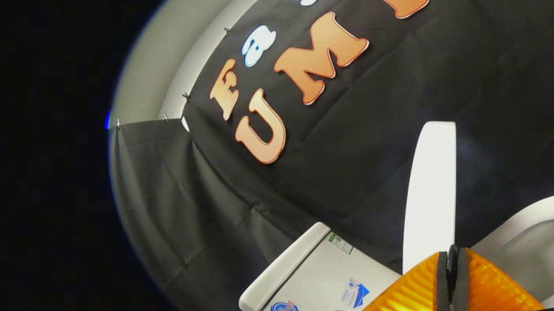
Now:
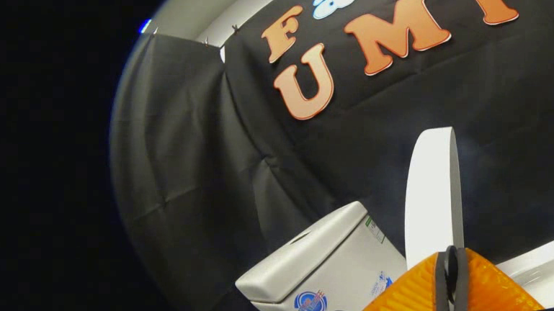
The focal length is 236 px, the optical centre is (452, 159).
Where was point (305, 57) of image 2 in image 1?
[251, 106]
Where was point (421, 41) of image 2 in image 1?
[343, 57]
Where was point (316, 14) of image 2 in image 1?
[248, 62]
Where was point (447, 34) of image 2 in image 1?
[365, 42]
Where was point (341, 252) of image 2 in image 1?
[305, 268]
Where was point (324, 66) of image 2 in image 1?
[269, 109]
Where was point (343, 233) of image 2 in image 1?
[304, 251]
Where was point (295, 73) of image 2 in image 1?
[248, 122]
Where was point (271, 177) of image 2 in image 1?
[265, 221]
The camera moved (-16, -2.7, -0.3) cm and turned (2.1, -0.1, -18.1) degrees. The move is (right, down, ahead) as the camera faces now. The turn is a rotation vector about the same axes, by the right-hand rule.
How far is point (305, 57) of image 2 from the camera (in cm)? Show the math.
In image 1: (251, 106)
Lens distortion: too large to triangulate
Depth ≈ 87.1 cm
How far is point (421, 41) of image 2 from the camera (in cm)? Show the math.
In image 1: (343, 57)
Lens distortion: too large to triangulate
Depth ≈ 86.2 cm
